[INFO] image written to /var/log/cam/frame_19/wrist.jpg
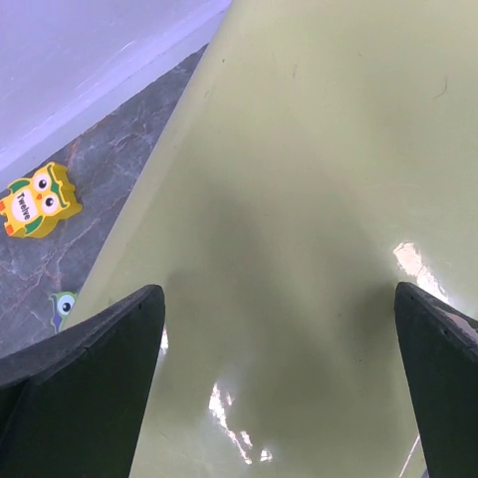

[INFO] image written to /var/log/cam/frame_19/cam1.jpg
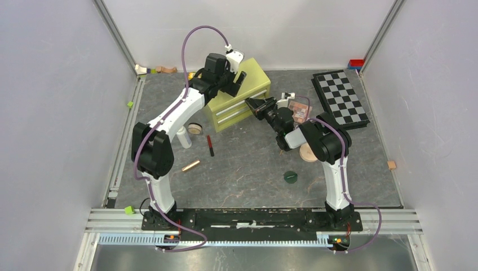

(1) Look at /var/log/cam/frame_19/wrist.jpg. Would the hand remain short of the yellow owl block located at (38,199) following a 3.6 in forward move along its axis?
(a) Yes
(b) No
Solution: (a)
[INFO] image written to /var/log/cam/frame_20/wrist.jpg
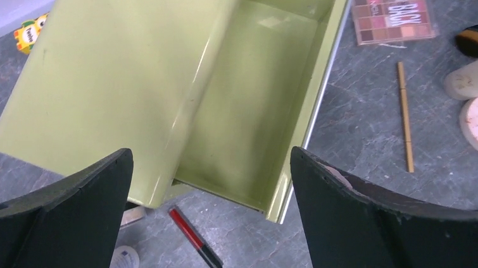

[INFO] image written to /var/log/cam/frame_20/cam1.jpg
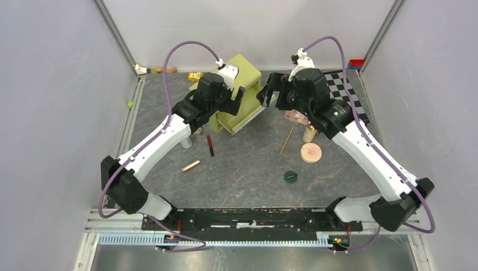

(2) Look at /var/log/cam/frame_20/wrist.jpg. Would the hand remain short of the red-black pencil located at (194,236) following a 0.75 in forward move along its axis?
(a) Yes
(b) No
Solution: (a)
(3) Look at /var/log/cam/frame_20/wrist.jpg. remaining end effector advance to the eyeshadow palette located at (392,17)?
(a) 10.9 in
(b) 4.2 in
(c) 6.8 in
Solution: (a)
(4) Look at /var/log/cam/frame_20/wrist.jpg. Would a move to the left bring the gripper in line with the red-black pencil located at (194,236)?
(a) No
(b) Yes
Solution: (b)
